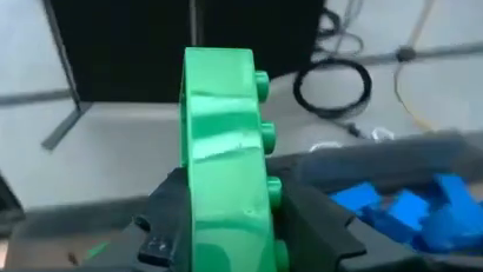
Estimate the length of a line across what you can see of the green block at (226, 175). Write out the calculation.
Physical span ≈ 2.0 cm
Edges: (187, 175), (266, 175)
Span in the image = 266 - 187 = 79 px
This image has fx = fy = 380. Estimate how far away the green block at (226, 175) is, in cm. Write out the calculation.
Distance from the camera = focal length * physical span / span in the image = 380 * 2.0 / 79 = 9.6 cm
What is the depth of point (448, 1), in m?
2.013
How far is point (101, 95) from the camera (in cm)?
158.4
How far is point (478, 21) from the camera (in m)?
1.878
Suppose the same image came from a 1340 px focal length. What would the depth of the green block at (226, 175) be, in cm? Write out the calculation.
Distance from the camera = focal length * physical span / span in the image = 1340 * 2.0 / 79 = 33.9 cm
